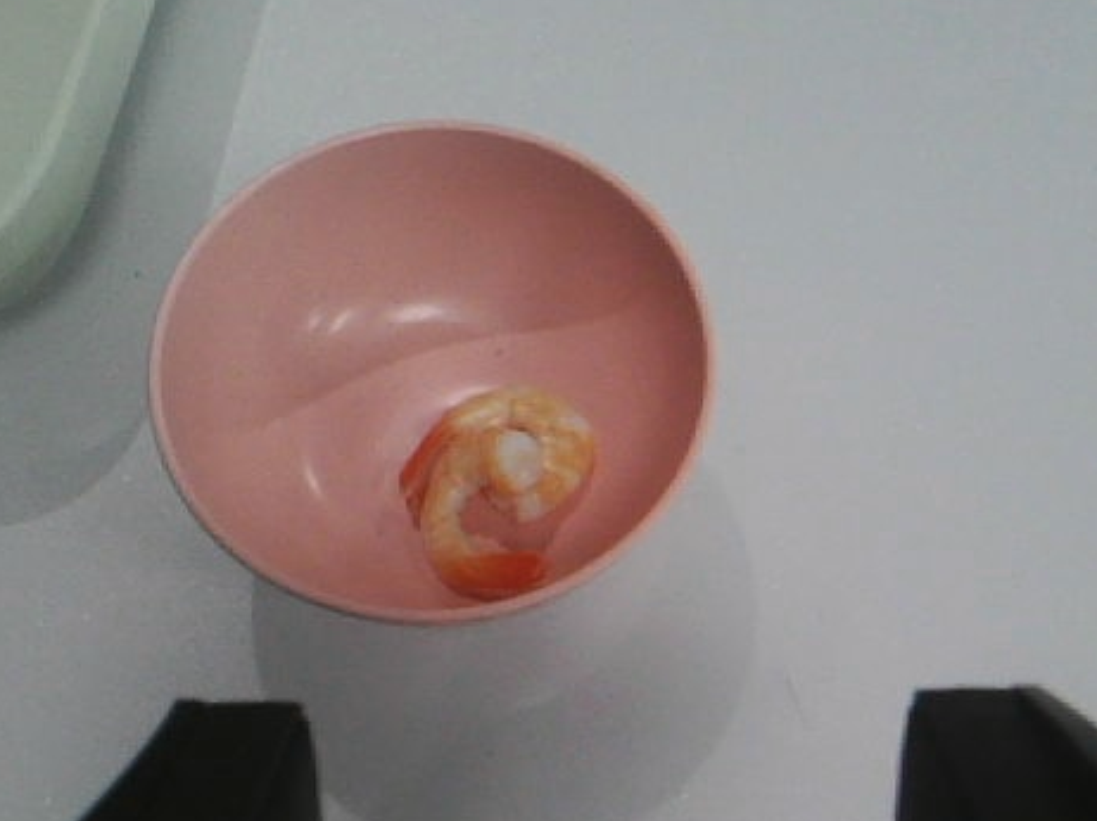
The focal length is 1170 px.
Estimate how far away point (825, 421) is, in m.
0.347
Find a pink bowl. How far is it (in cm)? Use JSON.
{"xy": [407, 269], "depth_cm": 33.0}
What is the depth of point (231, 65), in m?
0.386
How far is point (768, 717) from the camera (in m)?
0.313
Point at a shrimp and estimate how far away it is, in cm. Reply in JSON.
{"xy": [516, 447], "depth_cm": 30.6}
